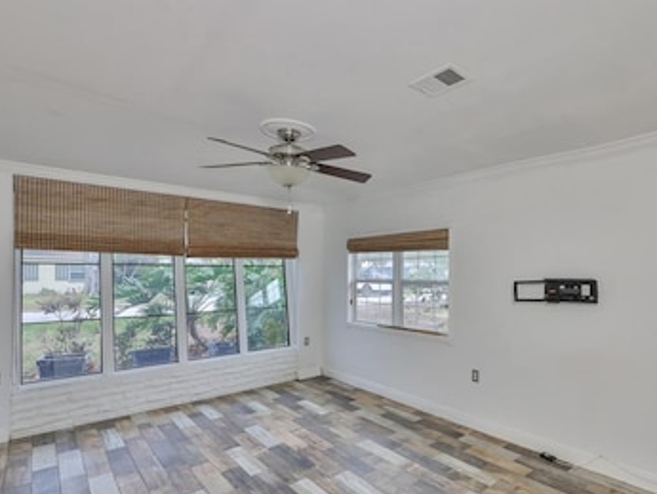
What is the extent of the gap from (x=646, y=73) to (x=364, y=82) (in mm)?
1377

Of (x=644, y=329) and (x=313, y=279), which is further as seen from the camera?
(x=313, y=279)

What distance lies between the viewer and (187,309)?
524 cm

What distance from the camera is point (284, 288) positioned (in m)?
5.96

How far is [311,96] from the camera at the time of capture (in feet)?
7.79

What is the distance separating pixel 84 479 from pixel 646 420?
4035 millimetres

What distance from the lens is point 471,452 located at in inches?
127

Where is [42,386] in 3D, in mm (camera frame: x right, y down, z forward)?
(-2567, 1324, 4471)

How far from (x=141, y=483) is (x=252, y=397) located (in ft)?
6.34

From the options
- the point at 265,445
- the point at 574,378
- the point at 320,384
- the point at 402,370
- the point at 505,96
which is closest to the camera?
the point at 505,96

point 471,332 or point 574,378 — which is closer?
point 574,378

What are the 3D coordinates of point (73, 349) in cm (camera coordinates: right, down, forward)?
(-244, 105, 473)

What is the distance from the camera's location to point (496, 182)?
366cm

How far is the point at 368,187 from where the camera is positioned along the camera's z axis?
15.5 ft

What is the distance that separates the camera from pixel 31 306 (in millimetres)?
4632

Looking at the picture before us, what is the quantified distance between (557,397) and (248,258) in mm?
3865

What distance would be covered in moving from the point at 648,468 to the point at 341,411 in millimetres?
2825

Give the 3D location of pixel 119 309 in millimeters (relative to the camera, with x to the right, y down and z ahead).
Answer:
(-2107, 688, 4936)

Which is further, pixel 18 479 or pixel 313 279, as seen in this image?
pixel 313 279

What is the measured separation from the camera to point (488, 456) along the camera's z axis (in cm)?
314

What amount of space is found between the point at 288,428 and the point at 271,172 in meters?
2.48

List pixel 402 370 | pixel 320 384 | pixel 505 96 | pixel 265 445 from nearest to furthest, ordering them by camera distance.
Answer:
1. pixel 505 96
2. pixel 265 445
3. pixel 402 370
4. pixel 320 384

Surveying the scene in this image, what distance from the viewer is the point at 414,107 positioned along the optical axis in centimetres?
244
